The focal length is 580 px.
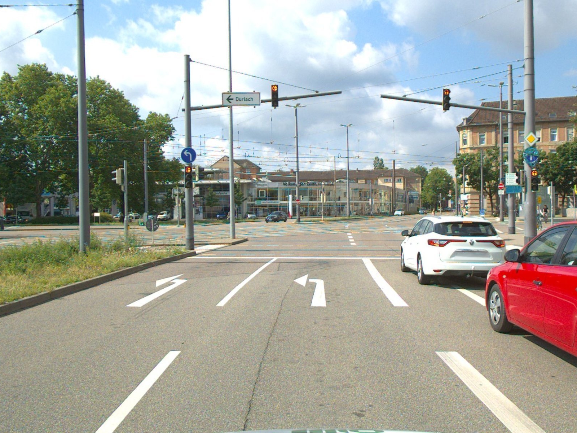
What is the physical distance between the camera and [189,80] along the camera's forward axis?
2278cm

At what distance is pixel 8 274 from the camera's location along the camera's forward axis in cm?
1259

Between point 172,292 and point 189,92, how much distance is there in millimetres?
13330

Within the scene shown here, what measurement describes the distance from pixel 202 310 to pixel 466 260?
5.61m

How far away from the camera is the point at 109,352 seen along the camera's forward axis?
6.38 metres

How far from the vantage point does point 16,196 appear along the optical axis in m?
69.3

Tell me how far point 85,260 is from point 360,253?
10.7 meters

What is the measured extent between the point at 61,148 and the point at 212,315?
236 ft

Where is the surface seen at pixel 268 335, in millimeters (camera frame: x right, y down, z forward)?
(-245, 1403, 7233)

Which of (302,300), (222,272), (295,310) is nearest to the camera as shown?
(295,310)

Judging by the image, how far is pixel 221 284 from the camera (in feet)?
39.9

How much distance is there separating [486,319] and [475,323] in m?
0.34

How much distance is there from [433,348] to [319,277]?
700cm

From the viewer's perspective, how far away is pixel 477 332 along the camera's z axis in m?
7.37

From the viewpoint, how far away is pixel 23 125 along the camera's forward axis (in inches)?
2998

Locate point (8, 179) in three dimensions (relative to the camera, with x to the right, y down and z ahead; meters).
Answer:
(-34.06, -4.33, 71.92)

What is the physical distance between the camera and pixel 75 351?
6401 mm

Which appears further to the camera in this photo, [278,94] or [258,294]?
[278,94]

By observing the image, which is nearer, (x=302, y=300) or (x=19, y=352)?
(x=19, y=352)

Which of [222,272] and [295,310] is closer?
[295,310]

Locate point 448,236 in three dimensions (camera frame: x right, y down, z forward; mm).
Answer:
(3244, 380, 11752)

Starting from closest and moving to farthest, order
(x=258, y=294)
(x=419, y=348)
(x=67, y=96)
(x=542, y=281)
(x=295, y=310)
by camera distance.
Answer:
1. (x=542, y=281)
2. (x=419, y=348)
3. (x=295, y=310)
4. (x=258, y=294)
5. (x=67, y=96)

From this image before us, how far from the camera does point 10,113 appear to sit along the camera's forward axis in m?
74.6
